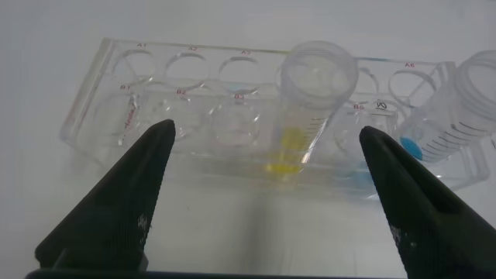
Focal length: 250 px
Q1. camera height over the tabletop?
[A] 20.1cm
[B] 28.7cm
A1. [A]

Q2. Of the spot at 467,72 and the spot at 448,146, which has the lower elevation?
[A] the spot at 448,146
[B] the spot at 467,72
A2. [A]

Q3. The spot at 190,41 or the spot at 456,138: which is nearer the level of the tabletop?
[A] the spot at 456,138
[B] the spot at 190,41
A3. [B]

